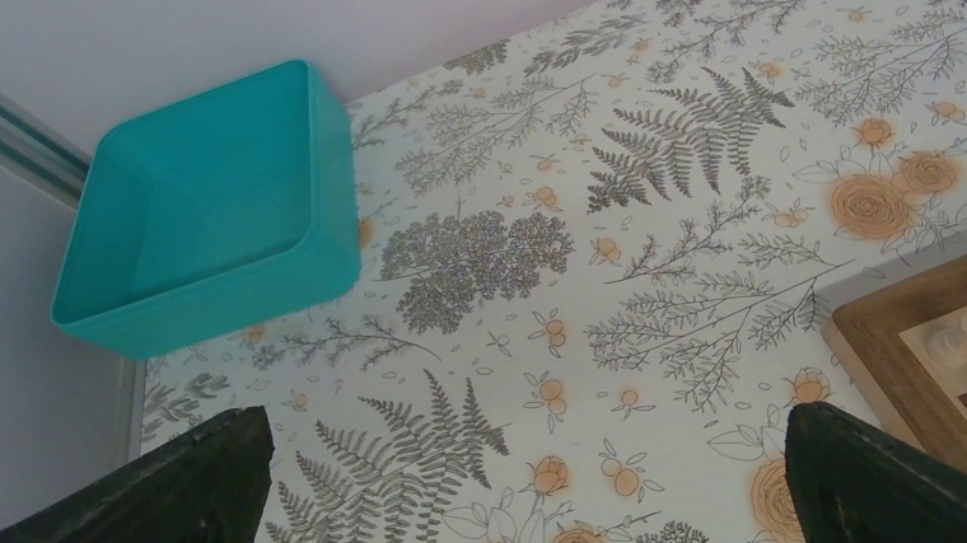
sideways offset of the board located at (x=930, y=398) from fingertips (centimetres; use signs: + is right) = 17.9
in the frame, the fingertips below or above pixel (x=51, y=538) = above
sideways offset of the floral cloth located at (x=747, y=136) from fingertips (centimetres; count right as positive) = 14.6
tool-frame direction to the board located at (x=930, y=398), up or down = down
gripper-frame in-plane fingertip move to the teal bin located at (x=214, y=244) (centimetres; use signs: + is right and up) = [-23.5, -10.9]
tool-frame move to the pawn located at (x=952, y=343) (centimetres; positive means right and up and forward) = [18.7, -7.1, 12.6]
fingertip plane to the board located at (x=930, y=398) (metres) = 0.118
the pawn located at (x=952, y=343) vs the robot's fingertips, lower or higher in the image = higher
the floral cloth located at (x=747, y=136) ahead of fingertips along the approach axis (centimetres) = 28.3
